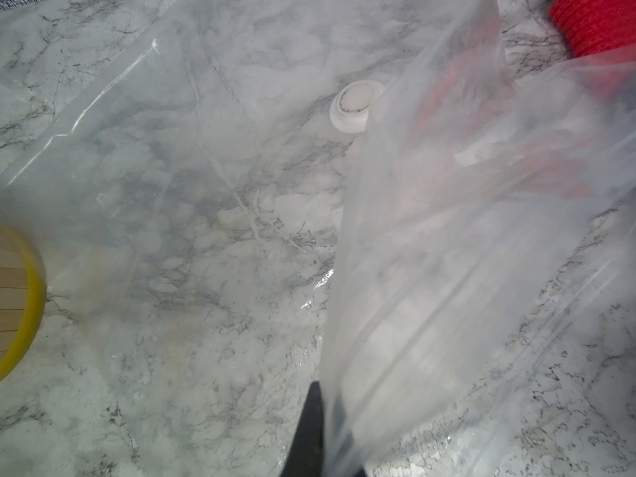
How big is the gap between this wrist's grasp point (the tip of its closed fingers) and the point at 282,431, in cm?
15.9

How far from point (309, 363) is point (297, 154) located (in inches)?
7.03

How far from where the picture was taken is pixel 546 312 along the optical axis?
21.9 centimetres

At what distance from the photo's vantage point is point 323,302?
23.2 cm

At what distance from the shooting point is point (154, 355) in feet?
0.781

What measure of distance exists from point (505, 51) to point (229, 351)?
0.366 m

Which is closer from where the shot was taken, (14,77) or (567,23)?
(567,23)

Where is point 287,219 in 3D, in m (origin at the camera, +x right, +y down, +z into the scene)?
(-0.028, -0.016, 0.247)

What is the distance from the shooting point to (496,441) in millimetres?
206

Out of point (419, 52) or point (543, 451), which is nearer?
point (543, 451)

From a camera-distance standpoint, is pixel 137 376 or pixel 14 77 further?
pixel 14 77

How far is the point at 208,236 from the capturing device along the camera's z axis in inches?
9.85

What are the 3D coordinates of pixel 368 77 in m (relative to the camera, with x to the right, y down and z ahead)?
(0.050, -0.149, 0.266)

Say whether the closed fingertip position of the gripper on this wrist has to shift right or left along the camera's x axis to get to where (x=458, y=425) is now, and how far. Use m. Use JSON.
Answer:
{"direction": "right", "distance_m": 0.111}

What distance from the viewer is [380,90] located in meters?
0.262

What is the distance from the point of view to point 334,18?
0.918ft

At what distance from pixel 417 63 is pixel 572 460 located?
0.333 meters

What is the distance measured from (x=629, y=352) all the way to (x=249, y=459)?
309 millimetres

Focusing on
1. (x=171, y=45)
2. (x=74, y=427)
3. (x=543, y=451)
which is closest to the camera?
(x=543, y=451)

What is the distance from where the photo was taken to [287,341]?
22.8 cm

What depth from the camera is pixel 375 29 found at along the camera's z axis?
27.4 centimetres

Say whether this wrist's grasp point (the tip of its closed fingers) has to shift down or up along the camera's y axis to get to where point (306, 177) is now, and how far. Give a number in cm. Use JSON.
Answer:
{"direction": "up", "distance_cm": 10.5}

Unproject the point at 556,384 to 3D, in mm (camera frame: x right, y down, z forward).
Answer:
(185, 106, 210)

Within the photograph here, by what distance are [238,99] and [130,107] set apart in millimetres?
121

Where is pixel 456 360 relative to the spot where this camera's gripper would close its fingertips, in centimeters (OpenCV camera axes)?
(11.3, 4.2, 12.3)

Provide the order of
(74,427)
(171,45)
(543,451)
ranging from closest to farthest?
(543,451), (74,427), (171,45)

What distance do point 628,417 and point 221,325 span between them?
325 millimetres
